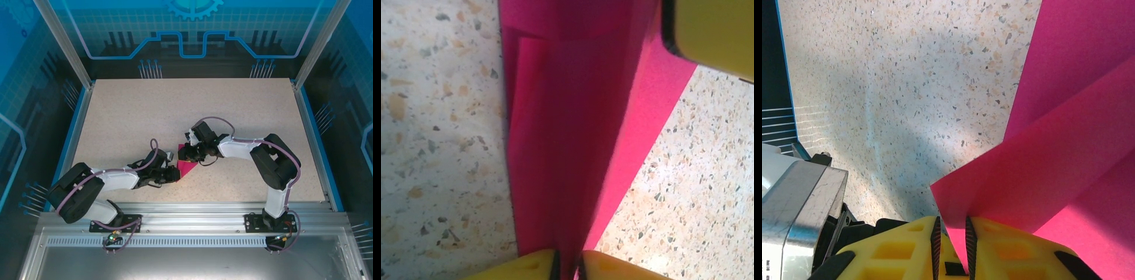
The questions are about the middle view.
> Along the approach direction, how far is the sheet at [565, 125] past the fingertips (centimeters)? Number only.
1.0
